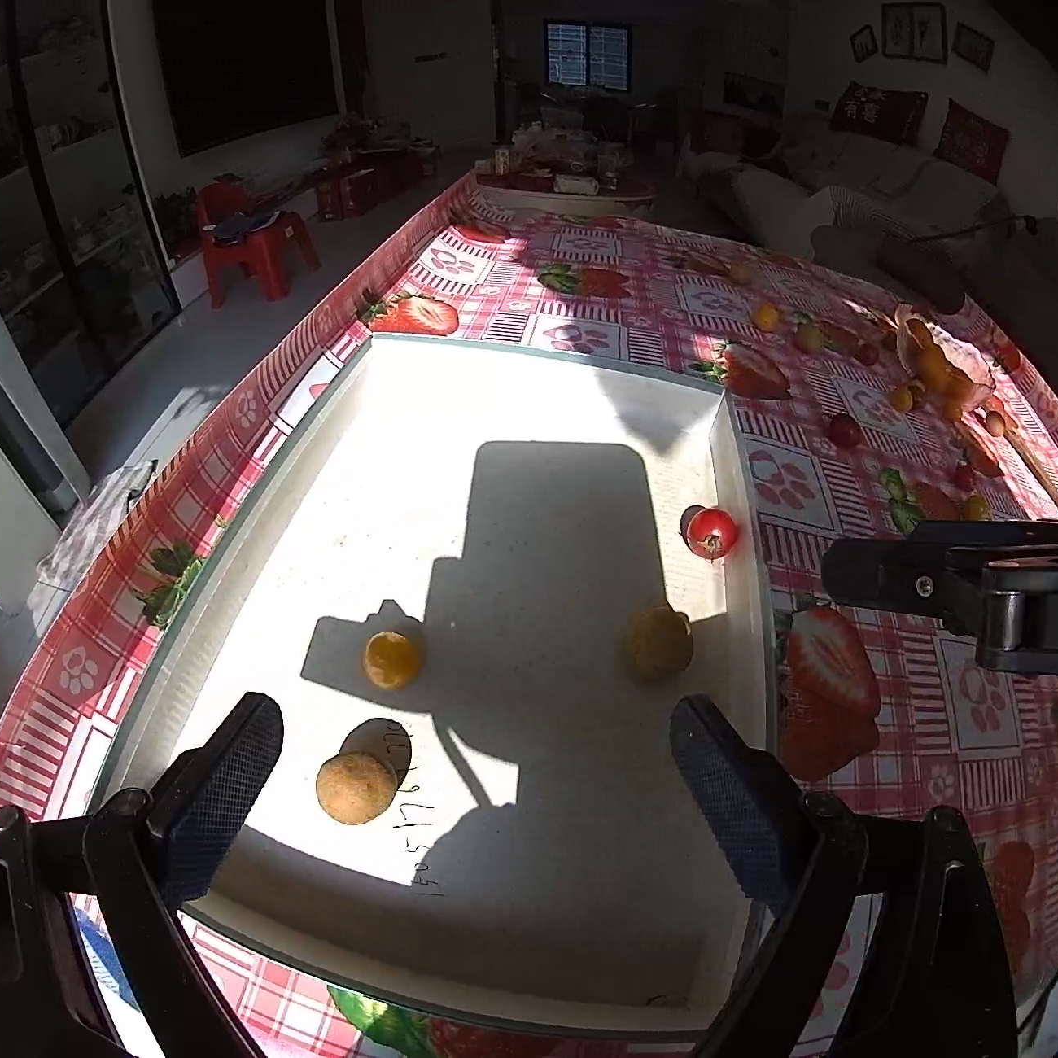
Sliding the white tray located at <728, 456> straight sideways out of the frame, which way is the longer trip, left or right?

left

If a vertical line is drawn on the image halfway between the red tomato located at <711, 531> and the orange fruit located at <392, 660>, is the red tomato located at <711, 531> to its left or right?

right

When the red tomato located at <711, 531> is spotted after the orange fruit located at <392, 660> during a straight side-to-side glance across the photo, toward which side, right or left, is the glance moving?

right

